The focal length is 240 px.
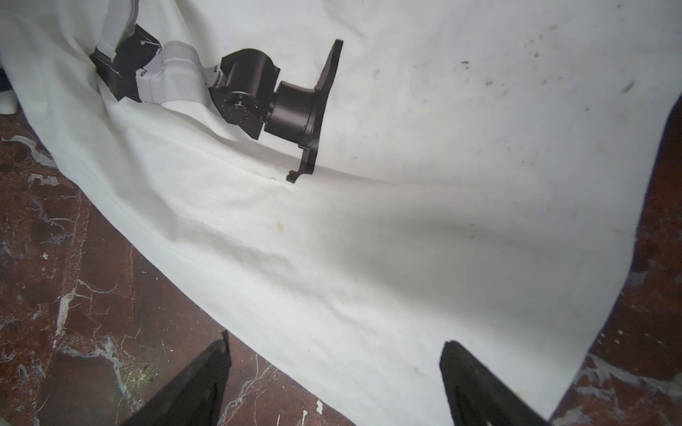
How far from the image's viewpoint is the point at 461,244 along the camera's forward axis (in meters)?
0.156

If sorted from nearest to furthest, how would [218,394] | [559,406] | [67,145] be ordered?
[218,394] → [559,406] → [67,145]

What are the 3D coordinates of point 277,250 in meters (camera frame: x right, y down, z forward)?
(-0.041, 0.025, 0.179)

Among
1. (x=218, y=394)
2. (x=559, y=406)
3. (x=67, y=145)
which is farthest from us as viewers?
(x=67, y=145)

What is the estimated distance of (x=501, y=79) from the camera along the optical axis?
0.155 metres

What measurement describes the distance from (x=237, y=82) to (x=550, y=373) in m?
0.283

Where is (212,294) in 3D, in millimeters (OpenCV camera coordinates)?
(-93, 58, 187)

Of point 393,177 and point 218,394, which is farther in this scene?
point 393,177

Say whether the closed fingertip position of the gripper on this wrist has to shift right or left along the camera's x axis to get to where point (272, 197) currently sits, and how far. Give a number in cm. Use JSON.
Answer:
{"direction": "left", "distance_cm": 4.4}

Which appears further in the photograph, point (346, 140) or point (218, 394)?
point (346, 140)

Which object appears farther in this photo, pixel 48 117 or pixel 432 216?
pixel 48 117

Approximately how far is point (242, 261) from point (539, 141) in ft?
0.708

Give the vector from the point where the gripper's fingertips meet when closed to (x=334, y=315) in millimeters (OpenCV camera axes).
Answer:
(3, 16, 75)

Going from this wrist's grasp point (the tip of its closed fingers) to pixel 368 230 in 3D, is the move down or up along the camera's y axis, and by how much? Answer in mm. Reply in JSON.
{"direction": "up", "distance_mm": 40}

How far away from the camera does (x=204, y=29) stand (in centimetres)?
19.5

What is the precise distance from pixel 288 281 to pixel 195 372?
0.335 feet

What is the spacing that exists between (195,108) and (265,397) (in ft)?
0.710

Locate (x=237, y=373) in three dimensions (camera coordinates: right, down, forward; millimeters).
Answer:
(-72, 112, 181)

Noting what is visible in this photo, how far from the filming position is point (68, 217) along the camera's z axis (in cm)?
21.7

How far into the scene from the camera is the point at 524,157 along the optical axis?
0.152 metres

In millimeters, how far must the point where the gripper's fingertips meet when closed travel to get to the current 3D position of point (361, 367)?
88

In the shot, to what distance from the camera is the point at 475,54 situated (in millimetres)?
158

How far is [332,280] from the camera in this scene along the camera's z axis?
0.559 ft

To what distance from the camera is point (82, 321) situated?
210mm

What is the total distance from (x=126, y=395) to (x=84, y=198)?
16.3cm

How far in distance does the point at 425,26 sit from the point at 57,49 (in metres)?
0.302

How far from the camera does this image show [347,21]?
17.4cm
